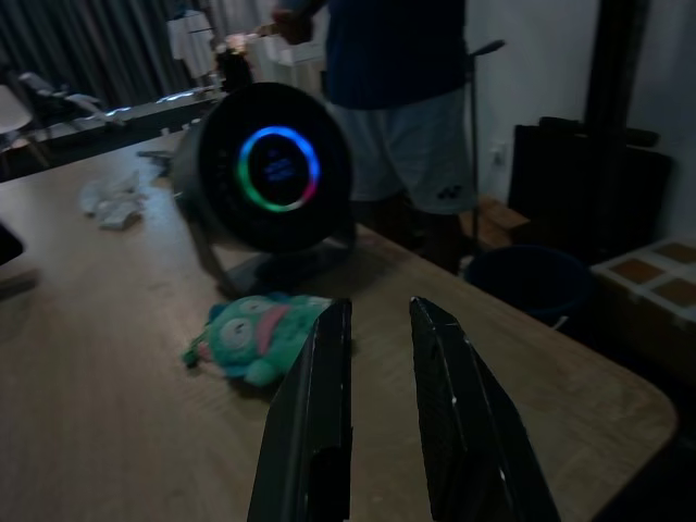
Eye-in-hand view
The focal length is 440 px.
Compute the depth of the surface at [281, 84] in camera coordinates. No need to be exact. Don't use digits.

Thirty-eight centimetres

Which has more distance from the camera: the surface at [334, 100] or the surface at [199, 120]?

The surface at [334, 100]

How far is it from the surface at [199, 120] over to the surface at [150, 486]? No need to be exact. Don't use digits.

Twenty-eight centimetres

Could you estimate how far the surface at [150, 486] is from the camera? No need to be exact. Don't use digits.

Twenty-nine centimetres

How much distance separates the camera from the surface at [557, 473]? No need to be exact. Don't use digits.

Twenty-four centimetres

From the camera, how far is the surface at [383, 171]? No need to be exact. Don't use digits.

One hundred ten centimetres

